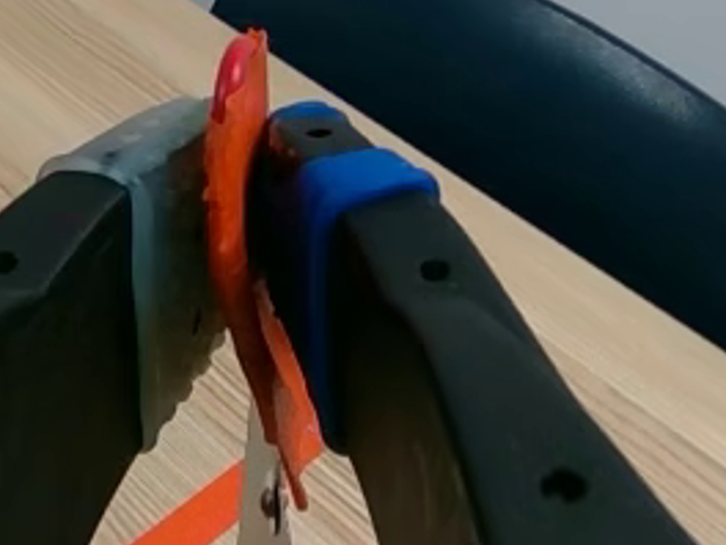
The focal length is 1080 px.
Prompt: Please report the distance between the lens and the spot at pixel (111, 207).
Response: 9.8 cm

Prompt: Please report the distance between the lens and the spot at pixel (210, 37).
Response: 69.7 cm

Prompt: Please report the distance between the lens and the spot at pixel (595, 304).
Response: 58.9 cm

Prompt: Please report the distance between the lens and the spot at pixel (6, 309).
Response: 8.1 cm

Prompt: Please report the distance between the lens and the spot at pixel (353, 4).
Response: 70.0 cm

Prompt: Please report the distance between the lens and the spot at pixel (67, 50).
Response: 65.3 cm

